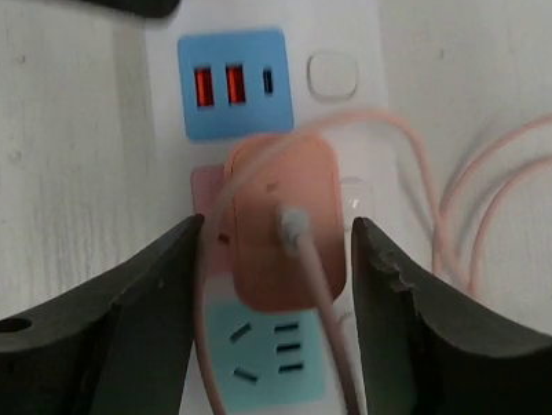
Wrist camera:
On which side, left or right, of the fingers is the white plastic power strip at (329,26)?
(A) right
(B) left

A

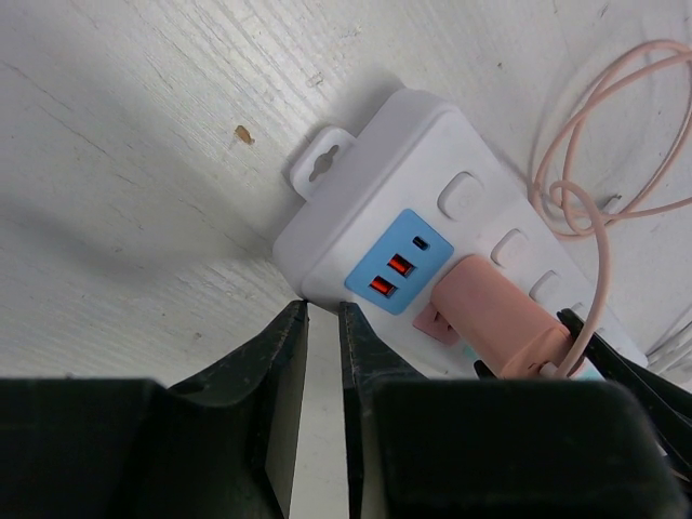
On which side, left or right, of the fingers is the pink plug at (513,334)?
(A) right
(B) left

A

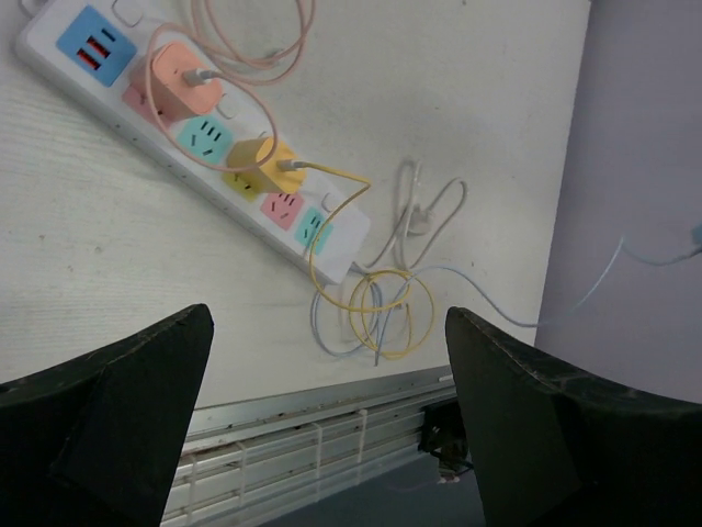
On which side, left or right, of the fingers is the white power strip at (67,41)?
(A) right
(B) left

B

